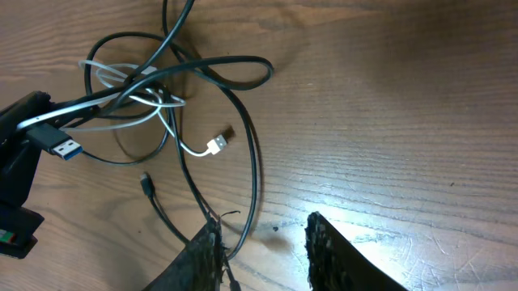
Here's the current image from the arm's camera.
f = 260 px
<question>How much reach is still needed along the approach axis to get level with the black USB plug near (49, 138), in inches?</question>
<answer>About 3.6 in</answer>
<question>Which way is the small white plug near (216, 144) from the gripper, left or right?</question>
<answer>Left</answer>
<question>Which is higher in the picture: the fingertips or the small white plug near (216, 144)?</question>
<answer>The small white plug near (216, 144)</answer>
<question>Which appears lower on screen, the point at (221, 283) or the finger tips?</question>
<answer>The point at (221, 283)</answer>
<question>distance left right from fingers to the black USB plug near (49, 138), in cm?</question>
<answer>14.3 cm left</answer>
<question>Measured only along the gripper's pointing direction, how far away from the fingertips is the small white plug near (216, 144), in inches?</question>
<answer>About 7.0 in</answer>
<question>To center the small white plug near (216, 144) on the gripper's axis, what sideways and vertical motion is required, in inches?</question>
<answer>1.7 in left / 1.7 in down</answer>
